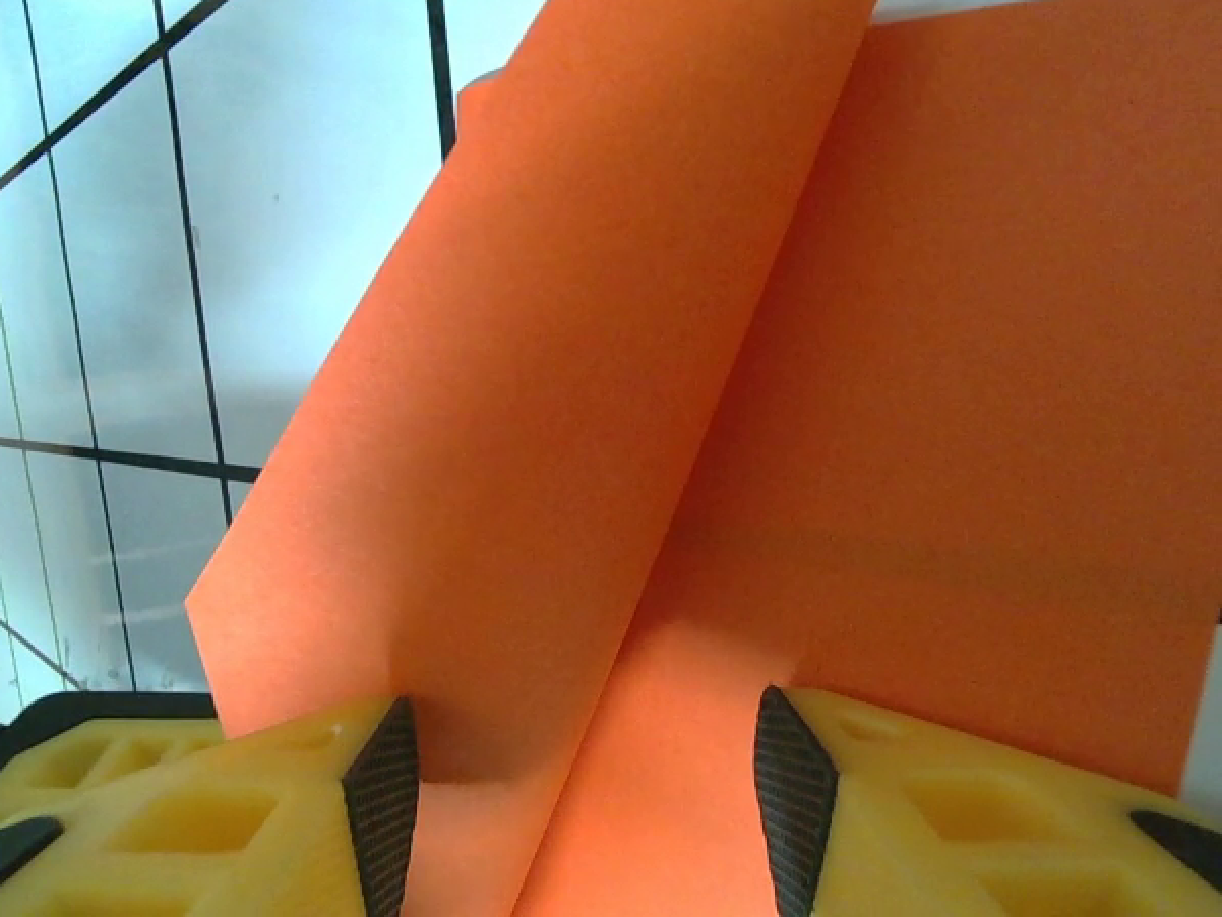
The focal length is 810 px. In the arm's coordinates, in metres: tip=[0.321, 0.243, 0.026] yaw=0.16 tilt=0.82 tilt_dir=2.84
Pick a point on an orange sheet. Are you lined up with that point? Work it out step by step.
Orange sheet: at (446, 535)
Spot straight below the gripper: (677, 686)
Offset right in the image ~ -0.014 m
Offset up in the image ~ 0.024 m
Image right, in the arm's axes = (cos(yaw), sin(yaw)) = (cos(0.16), sin(0.16)) = (0.987, 0.159)
Image up, in the arm's axes = (-sin(yaw), cos(yaw)) = (-0.159, 0.987)
Move = offset right * image right + offset up * image up = -0.014 * (0.987, 0.159) + 0.024 * (-0.159, 0.987) = (-0.018, 0.021) m
New position = tip + move = (0.321, 0.243) + (-0.018, 0.021) = (0.303, 0.264) m
Length of the move = sqrt((-0.018)**2 + 0.021**2) = 0.028 m
Lined up (within 0.02 m)? 0.028 >= 0.02, so no
